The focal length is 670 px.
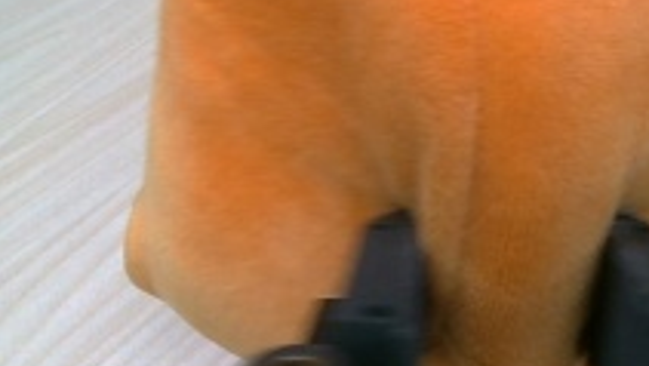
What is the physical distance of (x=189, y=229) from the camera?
0.117 metres

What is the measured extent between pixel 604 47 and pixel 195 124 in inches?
2.49

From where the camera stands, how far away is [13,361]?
0.655 ft

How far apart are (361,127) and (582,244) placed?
1.40 inches

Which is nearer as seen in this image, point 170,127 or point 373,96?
point 373,96

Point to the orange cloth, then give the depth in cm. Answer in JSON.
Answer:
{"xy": [493, 96], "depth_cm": 8.4}

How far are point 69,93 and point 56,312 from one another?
10.4 centimetres

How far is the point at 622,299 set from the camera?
76 mm

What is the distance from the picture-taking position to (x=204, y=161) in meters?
0.112

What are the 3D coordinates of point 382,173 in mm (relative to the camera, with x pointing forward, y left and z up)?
(99, -9, 1)

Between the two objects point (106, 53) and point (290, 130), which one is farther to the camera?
point (106, 53)

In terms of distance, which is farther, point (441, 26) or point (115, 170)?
point (115, 170)

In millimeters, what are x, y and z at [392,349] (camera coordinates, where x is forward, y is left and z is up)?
(72, -7, -18)

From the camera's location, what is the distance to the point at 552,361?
92 millimetres

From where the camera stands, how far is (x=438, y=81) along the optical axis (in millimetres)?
89

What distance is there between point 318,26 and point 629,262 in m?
0.053

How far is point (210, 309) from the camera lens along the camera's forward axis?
121mm

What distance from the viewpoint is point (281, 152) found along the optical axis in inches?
4.12
